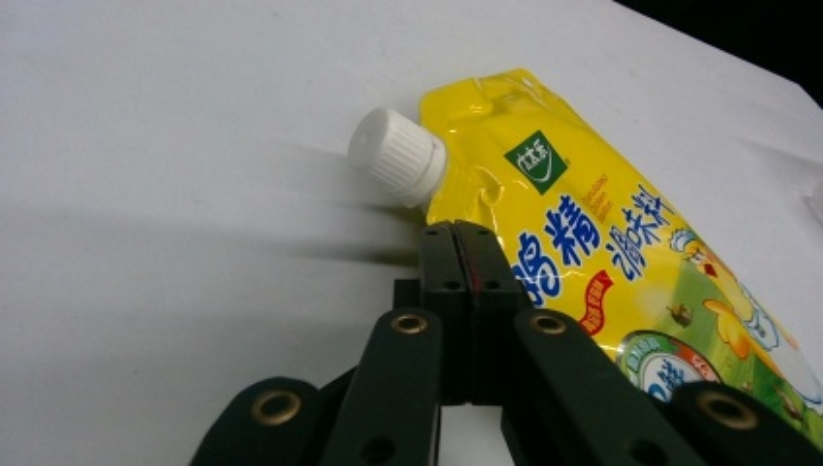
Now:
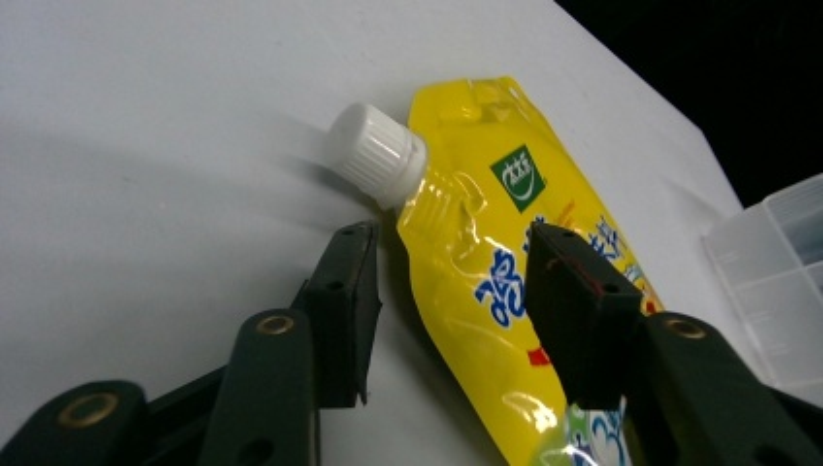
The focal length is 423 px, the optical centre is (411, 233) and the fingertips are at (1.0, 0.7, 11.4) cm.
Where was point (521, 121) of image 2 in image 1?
[536, 108]
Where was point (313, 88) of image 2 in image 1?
[338, 111]
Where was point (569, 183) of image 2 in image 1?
[598, 160]
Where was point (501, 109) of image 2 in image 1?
[513, 100]
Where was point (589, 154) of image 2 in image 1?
[640, 129]
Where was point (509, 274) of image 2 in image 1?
[537, 256]
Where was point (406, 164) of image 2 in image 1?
[429, 161]
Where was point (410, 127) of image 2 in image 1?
[425, 128]
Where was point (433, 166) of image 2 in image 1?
[452, 162]
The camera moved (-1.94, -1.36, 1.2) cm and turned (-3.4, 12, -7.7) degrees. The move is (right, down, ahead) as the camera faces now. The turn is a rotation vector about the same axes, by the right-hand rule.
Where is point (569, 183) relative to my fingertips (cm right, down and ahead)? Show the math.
Same point in image 1: (598, 160)
Lens distortion: small
Without the rotation = (598, 160) rotated by (3.4, -12, 7.7) degrees = (510, 158)
Disparity in x = 510 - 569 = -59 px
Pixels from centre = 510 - 411 = 99 px
Depth = (focal length * move right - pixels from centre * move ahead) / disparity = (423 * (-1.94) - 99 * 1.2) / (-59) = (-820.62 - 118.8) / (-59) = -939.42 / (-59) = 15.9 cm
Right of the camera = (x - centre x) * depth / focal length = (569 - 411) * 15.9 / 423 = 5.9 cm
Down from the camera = (y - centre y) * depth / focal length = (183 - 233) * 15.9 / 423 = -1.9 cm
From the fingertips = (right, down, depth) - fingertips = (5.9, -1.9, 15.9) - (1.0, 0.7, 11.4) = (4.9, -2.6, 4.5) cm
Between the fingers? no
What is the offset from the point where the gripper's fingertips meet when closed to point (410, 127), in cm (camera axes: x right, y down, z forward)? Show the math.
Same point in image 1: (425, 128)
Lens distortion: small
Without the rotation = (425, 128) rotated by (3.4, -12, 7.7) degrees = (352, 96)
Disparity in x = 352 - 410 = -58 px
Pixels from centre = 352 - 411 = -59 px
Depth = (focal length * move right - pixels from centre * move ahead) / disparity = (423 * (-1.94) - (-59) * 1.2) / (-58) = (-820.62 - (-70.8)) / (-58) = -749.82 / (-58) = 12.9 cm
Right of the camera = (x - centre x) * depth / focal length = (410 - 411) * 12.9 / 423 = 0.0 cm
Down from the camera = (y - centre y) * depth / focal length = (127 - 233) * 12.9 / 423 = -3.2 cm
From the fingertips = (right, down, depth) - fingertips = (0.0, -3.2, 12.9) - (1.0, 0.7, 11.4) = (-1.0, -3.9, 1.5) cm
Between the fingers? no
